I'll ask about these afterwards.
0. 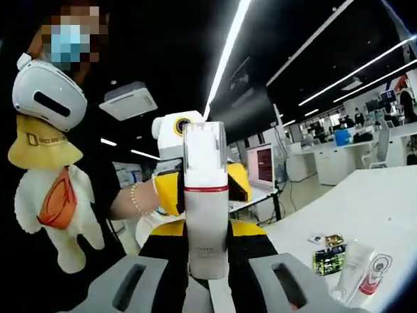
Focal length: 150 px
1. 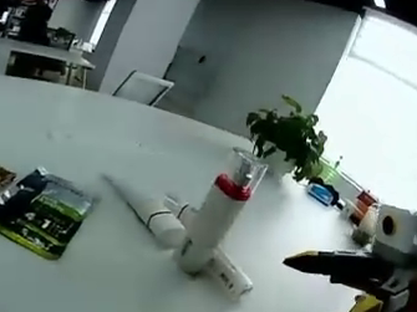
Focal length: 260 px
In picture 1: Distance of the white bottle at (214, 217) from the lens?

~29.4 cm

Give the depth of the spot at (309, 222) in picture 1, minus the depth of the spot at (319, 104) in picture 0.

-360.9 cm

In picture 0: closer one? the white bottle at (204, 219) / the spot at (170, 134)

The white bottle at (204, 219)

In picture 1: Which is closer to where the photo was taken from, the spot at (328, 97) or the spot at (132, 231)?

The spot at (132, 231)

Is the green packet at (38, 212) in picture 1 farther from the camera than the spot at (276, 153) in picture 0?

No

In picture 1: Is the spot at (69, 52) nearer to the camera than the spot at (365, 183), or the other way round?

The spot at (365, 183)

